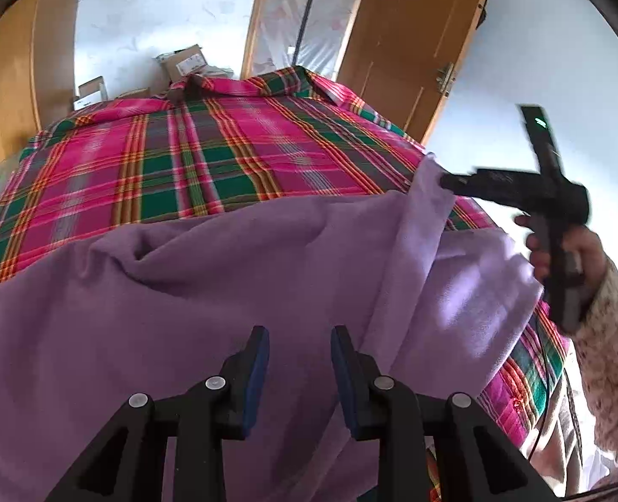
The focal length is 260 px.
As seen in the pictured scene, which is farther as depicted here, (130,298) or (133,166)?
(133,166)

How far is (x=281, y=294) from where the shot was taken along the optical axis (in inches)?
6.03

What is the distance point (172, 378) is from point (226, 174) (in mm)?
214

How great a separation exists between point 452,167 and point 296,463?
5.314 feet

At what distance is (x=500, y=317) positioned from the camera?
0.204 metres

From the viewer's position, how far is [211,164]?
0.888ft

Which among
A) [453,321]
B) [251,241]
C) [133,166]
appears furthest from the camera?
[133,166]

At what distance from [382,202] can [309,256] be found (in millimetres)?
102

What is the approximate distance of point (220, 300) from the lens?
0.459 ft

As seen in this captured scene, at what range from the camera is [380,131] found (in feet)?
1.671

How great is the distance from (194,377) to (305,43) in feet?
6.652

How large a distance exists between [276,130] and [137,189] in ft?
0.755

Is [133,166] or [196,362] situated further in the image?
[133,166]

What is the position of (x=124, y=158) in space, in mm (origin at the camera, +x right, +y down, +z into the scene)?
(-227, -119, 250)

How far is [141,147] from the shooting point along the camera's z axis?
272 mm

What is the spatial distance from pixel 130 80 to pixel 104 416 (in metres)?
1.499

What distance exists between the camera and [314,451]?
4.08 inches

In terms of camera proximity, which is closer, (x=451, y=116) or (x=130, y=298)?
(x=130, y=298)

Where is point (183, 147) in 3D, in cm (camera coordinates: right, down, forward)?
(-15.8, -13.4, 28.6)

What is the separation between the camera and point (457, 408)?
0.188 feet

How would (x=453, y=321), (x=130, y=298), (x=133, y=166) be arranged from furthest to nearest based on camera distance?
(x=133, y=166), (x=453, y=321), (x=130, y=298)

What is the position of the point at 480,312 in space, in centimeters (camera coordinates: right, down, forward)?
(16.3, 5.5, 20.3)

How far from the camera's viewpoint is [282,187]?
0.264 meters
